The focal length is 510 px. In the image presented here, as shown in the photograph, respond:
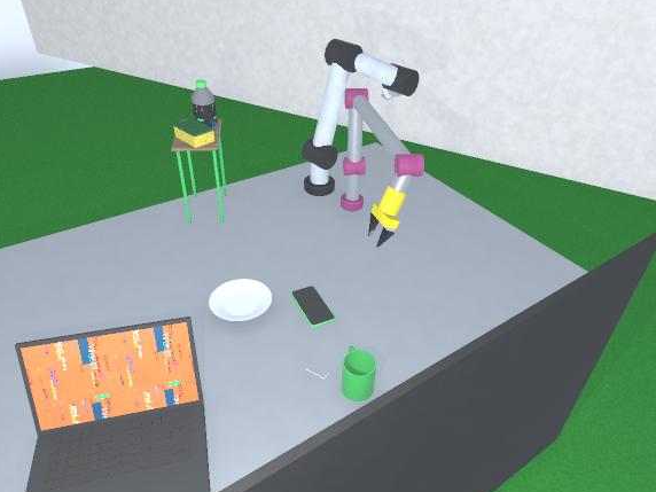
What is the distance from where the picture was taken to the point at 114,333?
1.012 meters

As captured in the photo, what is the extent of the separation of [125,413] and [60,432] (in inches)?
4.93

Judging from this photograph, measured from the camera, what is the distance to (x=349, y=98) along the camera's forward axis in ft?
5.011

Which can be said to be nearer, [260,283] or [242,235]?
[260,283]

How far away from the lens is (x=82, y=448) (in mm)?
998

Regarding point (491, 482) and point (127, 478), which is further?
point (491, 482)

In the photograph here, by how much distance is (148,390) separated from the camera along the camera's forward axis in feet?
3.456

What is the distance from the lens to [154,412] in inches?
42.02

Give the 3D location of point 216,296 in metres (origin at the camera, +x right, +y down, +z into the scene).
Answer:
(-0.296, 0.134, 1.352)

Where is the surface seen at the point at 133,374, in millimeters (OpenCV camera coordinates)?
(-395, 261, 1039)

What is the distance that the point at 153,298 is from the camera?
136.1 centimetres

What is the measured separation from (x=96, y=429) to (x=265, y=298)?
0.494 metres

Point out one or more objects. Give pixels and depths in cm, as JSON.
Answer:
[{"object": "sponge", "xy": [194, 132], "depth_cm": 146.0}, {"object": "phone", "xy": [312, 306], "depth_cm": 133.8}, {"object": "laptop", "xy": [115, 424], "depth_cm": 104.3}, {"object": "plate", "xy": [240, 299], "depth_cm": 135.9}]

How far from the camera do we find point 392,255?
153.8 centimetres

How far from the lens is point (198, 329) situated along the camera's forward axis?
1.275 m

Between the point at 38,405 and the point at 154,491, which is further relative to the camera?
the point at 38,405

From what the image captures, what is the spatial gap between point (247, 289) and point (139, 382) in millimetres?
413

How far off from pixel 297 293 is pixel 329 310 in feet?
0.357
